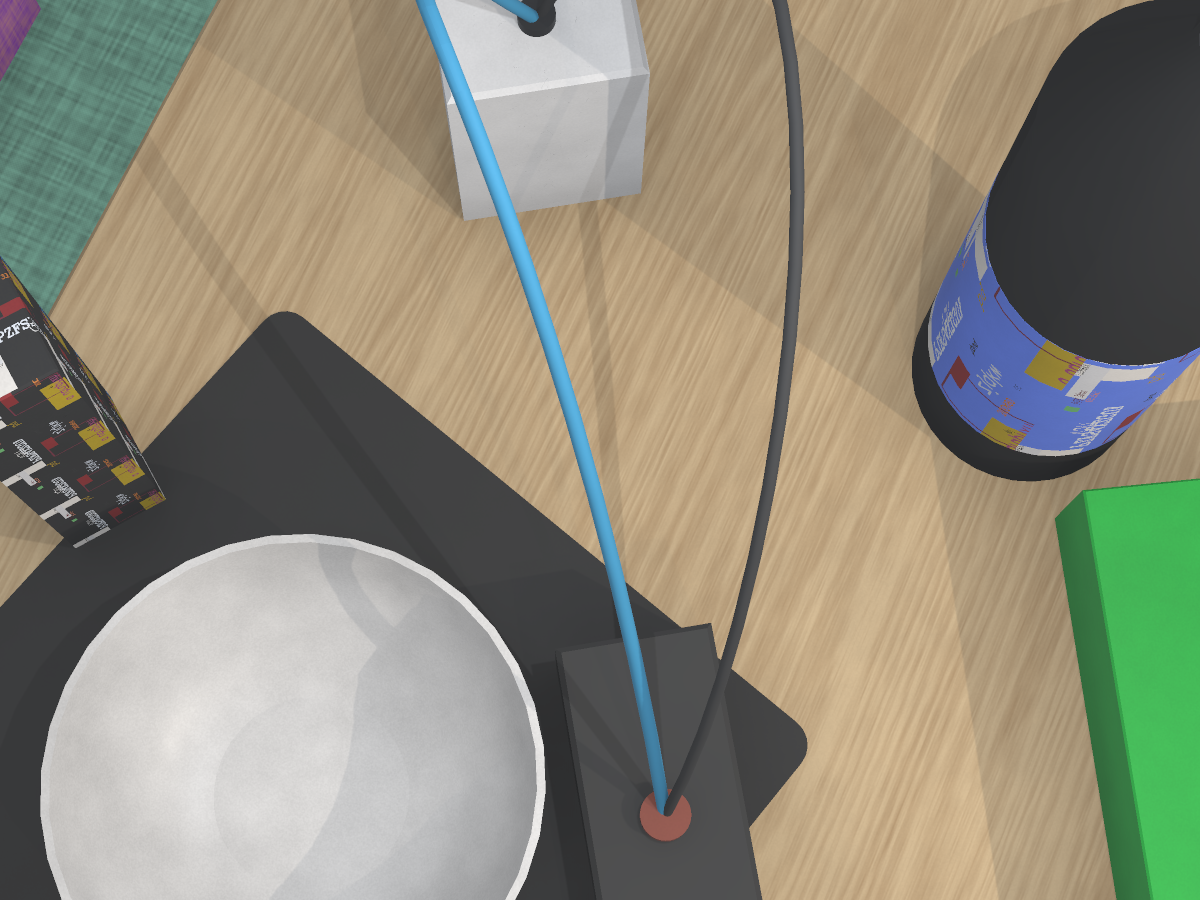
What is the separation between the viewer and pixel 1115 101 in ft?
1.886

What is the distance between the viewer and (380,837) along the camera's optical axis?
777mm

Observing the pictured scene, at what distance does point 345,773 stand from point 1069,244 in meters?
0.340

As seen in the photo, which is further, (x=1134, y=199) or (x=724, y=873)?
(x=724, y=873)

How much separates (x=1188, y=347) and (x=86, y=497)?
38.5 cm

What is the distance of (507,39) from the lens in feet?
2.411

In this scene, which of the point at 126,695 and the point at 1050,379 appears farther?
the point at 126,695

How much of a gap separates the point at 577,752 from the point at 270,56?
1.034ft

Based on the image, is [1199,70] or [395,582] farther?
[395,582]

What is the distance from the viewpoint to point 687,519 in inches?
32.00

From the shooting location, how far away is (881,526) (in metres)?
0.813

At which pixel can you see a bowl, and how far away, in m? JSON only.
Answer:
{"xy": [294, 737], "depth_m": 0.786}

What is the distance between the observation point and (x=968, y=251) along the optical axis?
0.709m

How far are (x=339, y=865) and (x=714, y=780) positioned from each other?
0.143 meters

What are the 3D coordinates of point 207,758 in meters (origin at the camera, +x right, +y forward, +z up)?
(-0.145, 0.783, -0.114)

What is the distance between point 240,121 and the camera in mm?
852

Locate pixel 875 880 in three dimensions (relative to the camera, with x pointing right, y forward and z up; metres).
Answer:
(0.101, 0.779, -0.158)

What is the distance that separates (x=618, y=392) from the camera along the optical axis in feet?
2.707
